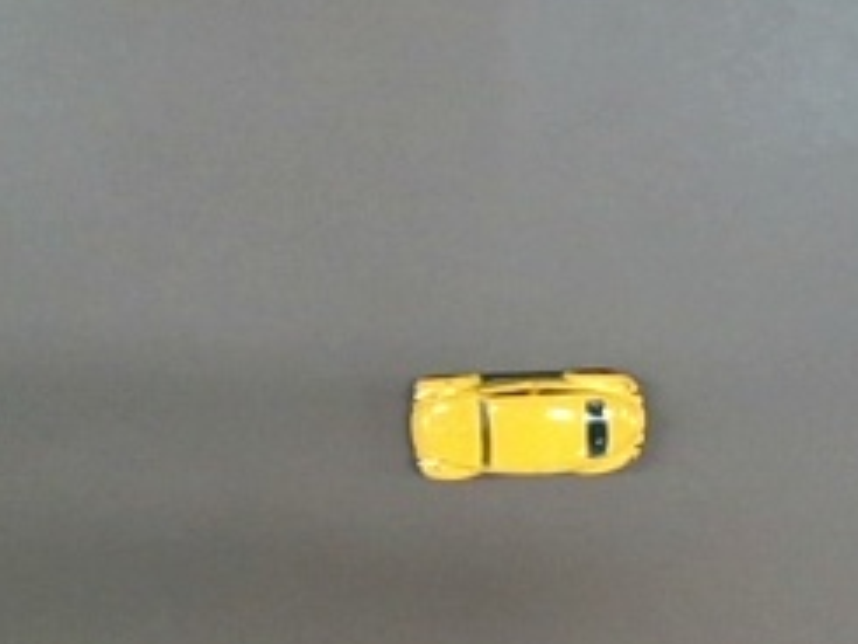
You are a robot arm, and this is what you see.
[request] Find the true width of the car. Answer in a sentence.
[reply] For the car, the width is 4.5 cm.
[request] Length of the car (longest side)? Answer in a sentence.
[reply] Physically, the car is about 10.3 cm in length.
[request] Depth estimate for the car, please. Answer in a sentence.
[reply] The distance from the camera to the car comes out to 59.7 cm.
